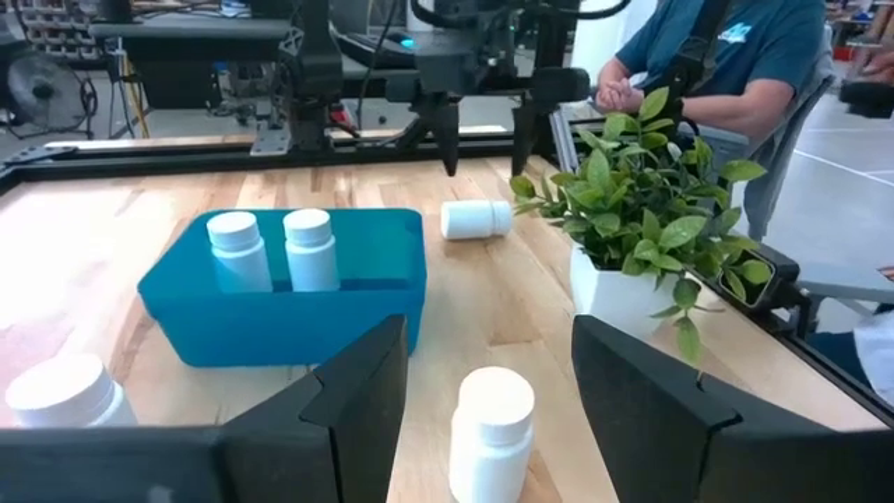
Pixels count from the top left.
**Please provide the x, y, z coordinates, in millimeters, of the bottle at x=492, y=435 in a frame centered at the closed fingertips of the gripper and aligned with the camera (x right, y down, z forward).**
(9, 63, 97)

